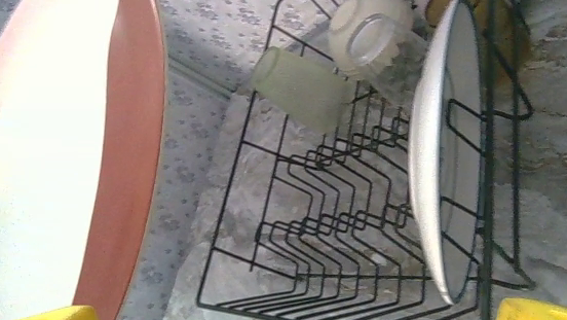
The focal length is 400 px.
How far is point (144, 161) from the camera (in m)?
0.14
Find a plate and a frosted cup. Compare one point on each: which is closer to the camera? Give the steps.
Plate: at (69, 106), depth ≈ 22.0 cm
Frosted cup: at (299, 85), depth ≈ 48.9 cm
Compare the depths: 22.0 < 48.9
Closer to the camera: plate
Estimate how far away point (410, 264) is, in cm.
38.3
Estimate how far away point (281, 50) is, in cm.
48.0
